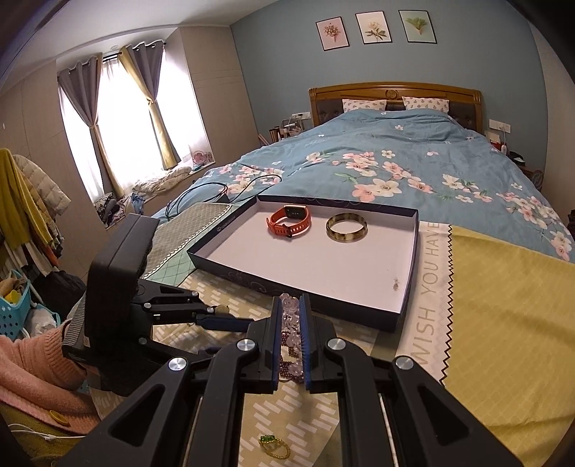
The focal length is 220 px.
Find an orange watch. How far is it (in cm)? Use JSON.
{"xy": [290, 211], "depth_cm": 37.3}
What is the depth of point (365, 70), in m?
1.562
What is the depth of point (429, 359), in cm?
14.8
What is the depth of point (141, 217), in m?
0.132
